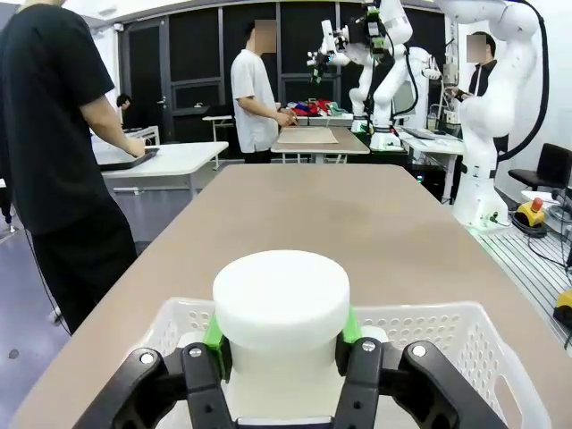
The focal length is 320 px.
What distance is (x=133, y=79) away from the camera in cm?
454.1

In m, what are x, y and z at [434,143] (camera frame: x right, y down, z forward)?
(1.032, -0.529, 2.024)

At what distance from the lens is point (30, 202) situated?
0.724 metres

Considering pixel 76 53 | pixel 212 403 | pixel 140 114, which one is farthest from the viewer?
pixel 140 114

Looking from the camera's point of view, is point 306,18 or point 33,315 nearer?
point 33,315

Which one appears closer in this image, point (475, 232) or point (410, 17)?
point (475, 232)

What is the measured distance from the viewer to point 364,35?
65.2 cm

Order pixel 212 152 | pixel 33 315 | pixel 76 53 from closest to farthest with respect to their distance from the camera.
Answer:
pixel 76 53 < pixel 212 152 < pixel 33 315

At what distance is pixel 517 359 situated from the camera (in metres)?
0.181

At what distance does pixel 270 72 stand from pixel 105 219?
14.113 ft

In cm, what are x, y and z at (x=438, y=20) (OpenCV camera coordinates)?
(246.9, -322.2, 408.0)

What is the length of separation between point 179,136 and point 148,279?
484.1cm

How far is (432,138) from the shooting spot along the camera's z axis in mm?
2186

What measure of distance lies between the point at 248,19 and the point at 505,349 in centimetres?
519.7

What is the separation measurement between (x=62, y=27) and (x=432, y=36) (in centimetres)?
526.2

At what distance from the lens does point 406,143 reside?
1.984 m

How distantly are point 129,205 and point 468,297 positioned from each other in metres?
3.571

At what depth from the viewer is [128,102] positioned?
445.9cm

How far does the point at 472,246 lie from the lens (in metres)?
0.508

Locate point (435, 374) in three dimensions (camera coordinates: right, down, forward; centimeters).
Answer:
(4.6, 4.7, 8.3)

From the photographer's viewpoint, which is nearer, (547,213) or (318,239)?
(318,239)

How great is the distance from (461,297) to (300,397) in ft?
1.156

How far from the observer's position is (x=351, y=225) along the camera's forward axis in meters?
0.605
